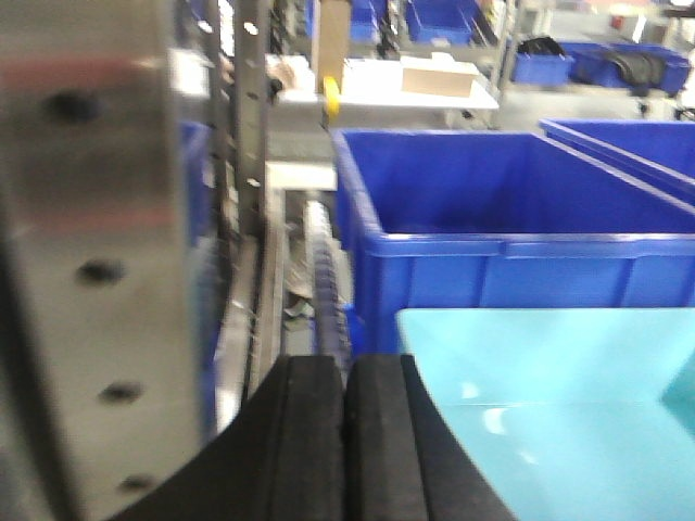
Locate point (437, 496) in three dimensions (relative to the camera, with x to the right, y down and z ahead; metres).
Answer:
(0.014, 0.035, 0.070)

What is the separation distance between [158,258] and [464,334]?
35.6cm

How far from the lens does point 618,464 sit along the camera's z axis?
0.449 meters

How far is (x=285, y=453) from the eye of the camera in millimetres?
79

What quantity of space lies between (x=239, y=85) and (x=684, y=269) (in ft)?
2.005

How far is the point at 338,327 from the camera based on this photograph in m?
0.668

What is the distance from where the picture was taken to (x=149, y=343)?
0.198 meters

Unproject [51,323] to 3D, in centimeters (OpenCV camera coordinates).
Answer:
(-9.7, 3.2, 18.8)

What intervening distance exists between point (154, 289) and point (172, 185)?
39 mm

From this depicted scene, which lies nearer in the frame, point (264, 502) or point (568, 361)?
point (264, 502)

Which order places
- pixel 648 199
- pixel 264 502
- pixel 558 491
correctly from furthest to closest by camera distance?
pixel 648 199 → pixel 558 491 → pixel 264 502

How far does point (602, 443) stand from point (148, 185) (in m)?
0.462

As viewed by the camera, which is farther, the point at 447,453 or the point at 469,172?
the point at 469,172

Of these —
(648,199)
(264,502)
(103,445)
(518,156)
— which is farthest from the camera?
(518,156)

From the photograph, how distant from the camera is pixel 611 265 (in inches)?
18.81

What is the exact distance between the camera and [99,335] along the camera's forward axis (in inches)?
7.61

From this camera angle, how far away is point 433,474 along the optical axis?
0.075 metres

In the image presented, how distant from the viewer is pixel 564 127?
3.117ft

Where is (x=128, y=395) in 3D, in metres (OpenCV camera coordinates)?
(-0.078, 0.063, 0.208)

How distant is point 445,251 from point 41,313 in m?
0.334

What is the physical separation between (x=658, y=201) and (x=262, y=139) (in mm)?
526

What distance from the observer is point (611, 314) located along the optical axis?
1.590ft

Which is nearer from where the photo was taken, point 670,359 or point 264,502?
point 264,502
